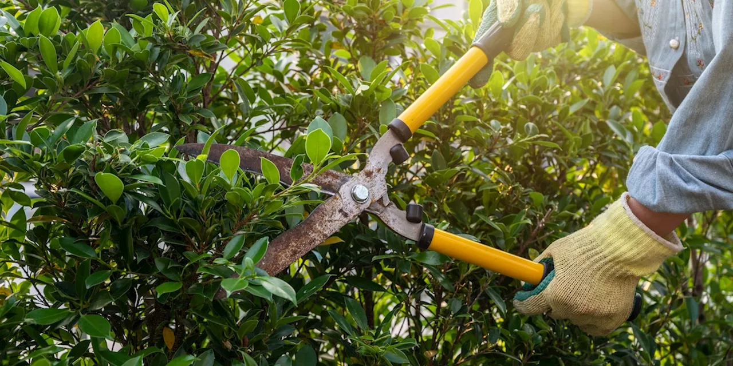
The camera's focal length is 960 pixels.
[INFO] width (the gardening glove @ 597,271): 10.9 cm.
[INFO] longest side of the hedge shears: 53.1 cm.
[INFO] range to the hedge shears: 103.5 cm.
